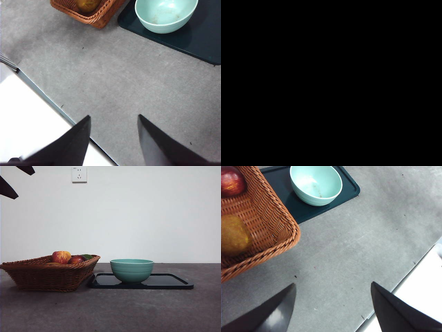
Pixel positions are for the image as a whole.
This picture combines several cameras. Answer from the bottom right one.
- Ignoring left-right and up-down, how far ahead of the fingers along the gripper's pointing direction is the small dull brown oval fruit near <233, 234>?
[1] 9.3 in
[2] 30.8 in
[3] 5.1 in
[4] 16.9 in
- 3
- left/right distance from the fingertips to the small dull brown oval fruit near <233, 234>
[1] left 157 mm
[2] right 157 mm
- 1
